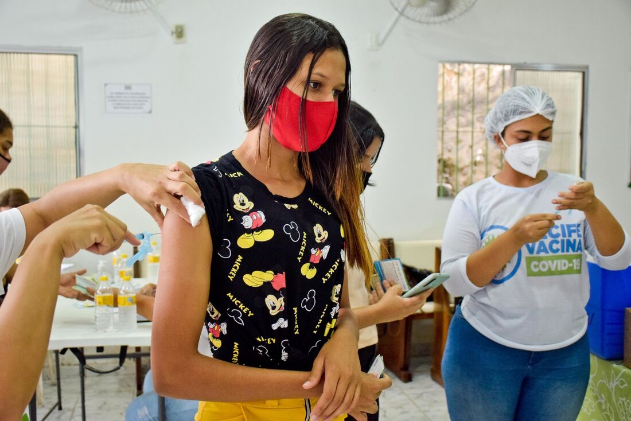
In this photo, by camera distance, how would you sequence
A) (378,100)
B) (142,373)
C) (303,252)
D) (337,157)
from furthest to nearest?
(378,100) → (142,373) → (337,157) → (303,252)

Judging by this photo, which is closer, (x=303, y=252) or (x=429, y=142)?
(x=303, y=252)

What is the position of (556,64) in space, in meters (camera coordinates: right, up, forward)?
(2.18, 1.32, 4.58)

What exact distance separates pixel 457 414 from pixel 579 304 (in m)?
0.53

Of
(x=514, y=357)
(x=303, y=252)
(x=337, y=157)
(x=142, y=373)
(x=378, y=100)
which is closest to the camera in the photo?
(x=303, y=252)

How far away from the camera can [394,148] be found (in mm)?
4395

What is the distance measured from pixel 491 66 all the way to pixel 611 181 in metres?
1.56

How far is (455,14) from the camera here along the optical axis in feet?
13.8

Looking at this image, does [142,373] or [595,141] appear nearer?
[142,373]

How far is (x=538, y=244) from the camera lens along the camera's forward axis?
1597mm

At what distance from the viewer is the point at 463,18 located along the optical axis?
14.4 feet

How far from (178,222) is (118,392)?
3.08 metres

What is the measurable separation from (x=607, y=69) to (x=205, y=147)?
3.70 metres

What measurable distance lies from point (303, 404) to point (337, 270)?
278 millimetres

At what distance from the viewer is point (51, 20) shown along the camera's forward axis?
3.91 metres

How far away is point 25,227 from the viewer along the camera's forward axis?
1.02 m

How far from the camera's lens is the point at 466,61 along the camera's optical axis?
14.5ft

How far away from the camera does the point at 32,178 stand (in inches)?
157

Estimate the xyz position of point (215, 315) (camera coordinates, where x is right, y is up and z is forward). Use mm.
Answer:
(-194, -204, 987)

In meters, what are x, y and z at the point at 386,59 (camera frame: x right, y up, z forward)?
(0.60, 1.29, 4.32)

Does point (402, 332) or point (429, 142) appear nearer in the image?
point (402, 332)

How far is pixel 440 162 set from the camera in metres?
4.50

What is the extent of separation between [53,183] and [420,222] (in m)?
3.05
